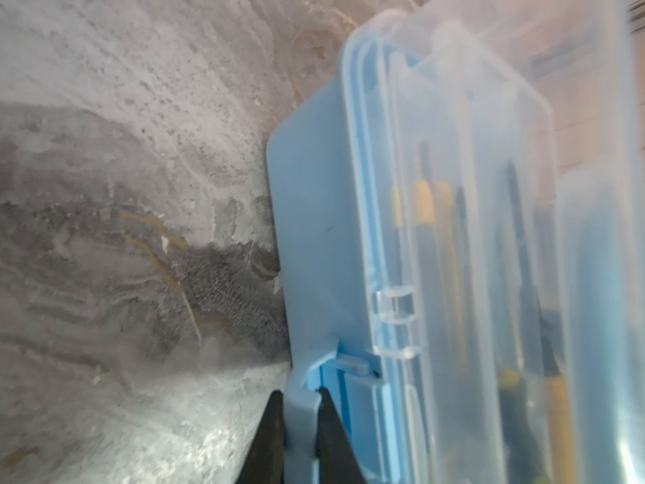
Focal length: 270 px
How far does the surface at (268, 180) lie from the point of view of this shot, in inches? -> About 6.0 in.
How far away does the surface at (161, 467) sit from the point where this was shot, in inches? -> About 4.2 in.
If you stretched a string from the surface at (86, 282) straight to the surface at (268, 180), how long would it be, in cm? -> About 9.4 cm.
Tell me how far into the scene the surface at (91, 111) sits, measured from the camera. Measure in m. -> About 0.101 m.
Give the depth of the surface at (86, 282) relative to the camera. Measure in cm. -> About 9.5 cm.
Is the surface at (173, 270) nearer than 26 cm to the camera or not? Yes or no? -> Yes.
